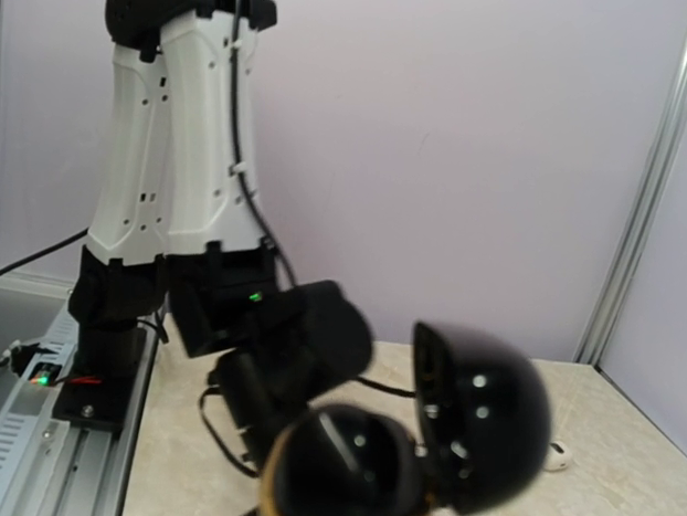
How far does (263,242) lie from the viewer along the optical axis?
16.76 inches

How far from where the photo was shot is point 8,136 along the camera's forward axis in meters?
0.683

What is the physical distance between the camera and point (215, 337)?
0.388 meters

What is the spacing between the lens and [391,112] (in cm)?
76.4

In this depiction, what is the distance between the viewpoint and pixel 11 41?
0.642 metres

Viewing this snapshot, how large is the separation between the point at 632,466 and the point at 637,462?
1.8 cm

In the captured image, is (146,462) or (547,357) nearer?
(146,462)

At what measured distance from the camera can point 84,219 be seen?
0.743m

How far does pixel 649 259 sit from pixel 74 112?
912 mm

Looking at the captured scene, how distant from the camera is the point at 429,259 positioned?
2.813 ft

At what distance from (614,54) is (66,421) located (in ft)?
2.884

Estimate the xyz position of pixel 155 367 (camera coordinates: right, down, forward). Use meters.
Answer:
(-0.216, 0.125, 0.620)

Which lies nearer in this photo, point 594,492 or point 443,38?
point 594,492

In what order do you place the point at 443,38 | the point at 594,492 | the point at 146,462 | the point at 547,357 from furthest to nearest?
1. the point at 547,357
2. the point at 443,38
3. the point at 594,492
4. the point at 146,462

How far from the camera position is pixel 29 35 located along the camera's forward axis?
0.644 metres

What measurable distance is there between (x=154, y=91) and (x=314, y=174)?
0.352 metres

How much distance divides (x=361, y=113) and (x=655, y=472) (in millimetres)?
611

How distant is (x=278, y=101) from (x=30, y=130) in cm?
33.9

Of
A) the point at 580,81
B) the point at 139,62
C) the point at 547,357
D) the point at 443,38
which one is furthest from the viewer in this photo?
the point at 547,357

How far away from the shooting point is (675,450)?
27.44 inches

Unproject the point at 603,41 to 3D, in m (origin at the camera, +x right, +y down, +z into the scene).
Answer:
(0.395, -0.329, 0.780)

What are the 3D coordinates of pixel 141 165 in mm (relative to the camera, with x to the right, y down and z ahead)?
(-176, -81, 471)

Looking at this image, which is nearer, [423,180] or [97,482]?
[97,482]
